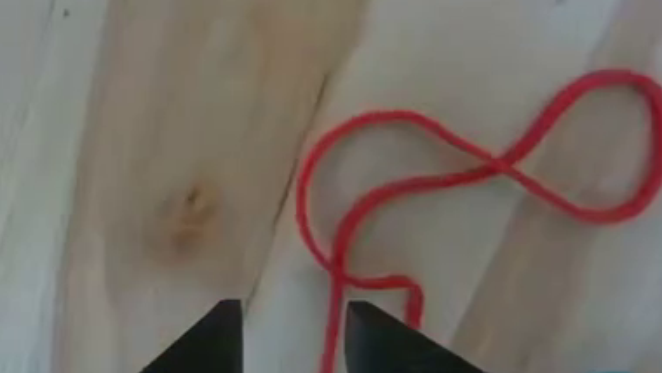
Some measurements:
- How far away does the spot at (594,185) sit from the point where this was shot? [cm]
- Its depth is about 12.4 centimetres.
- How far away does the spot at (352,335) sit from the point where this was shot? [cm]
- Its depth is about 10.2 centimetres.
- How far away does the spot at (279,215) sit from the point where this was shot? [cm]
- Its depth is about 11.1 centimetres.
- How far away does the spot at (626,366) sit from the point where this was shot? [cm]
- Its depth is about 14.1 centimetres.
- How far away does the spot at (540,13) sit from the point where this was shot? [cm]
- Its depth is about 11.0 centimetres.
